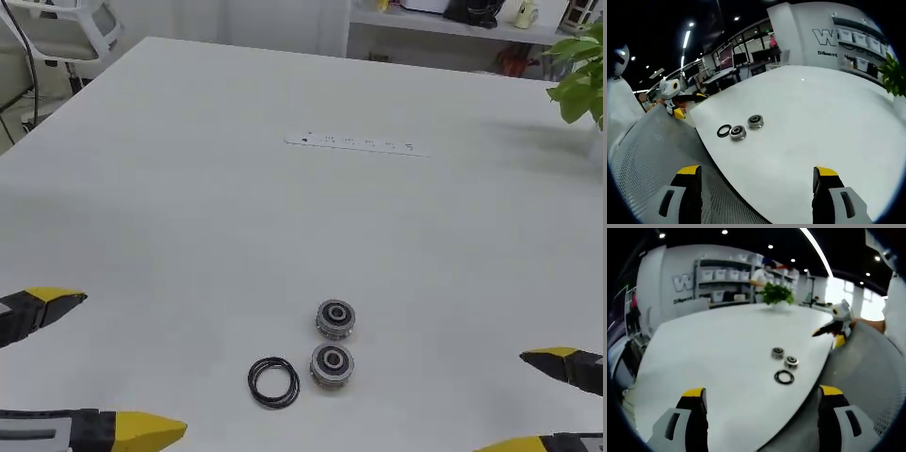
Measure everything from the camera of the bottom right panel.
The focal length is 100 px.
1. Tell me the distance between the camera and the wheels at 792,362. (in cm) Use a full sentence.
The range from the camera to the wheels at 792,362 is 26 cm.
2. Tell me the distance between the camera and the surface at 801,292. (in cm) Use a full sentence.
The range from the camera to the surface at 801,292 is 425 cm.
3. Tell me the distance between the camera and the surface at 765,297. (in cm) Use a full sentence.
The range from the camera to the surface at 765,297 is 91 cm.
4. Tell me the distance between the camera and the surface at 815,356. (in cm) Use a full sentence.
The range from the camera to the surface at 815,356 is 32 cm.
